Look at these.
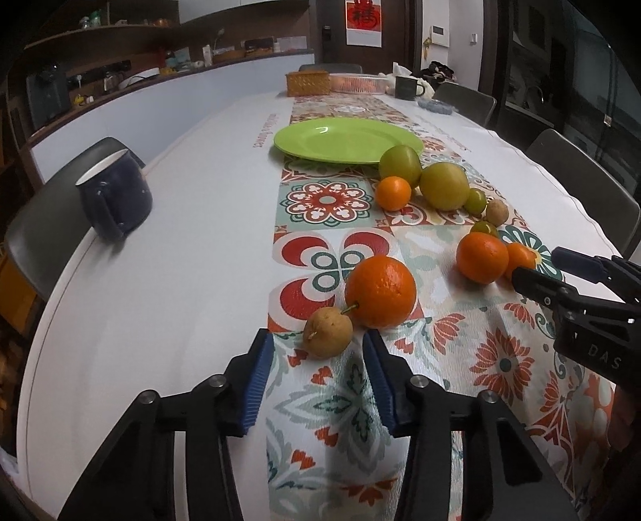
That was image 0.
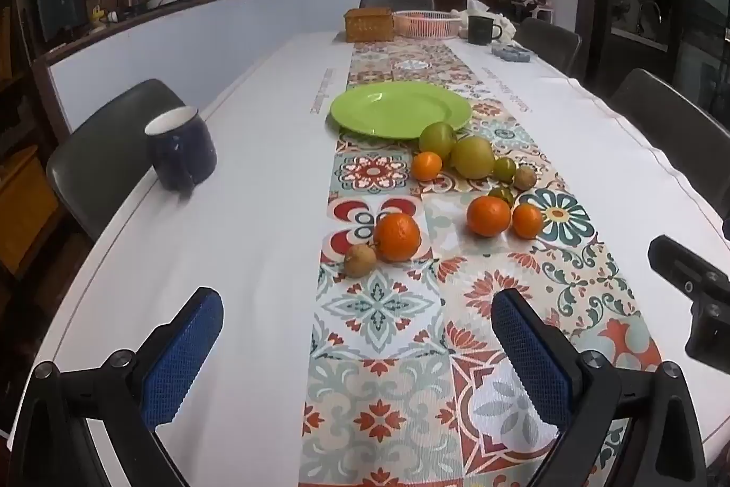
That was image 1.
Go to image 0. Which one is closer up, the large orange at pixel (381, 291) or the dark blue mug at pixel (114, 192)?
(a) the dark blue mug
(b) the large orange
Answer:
(b) the large orange
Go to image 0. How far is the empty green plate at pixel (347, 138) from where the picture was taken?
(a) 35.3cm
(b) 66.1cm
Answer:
(a) 35.3cm
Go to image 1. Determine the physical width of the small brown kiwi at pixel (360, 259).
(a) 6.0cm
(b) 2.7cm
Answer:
(b) 2.7cm
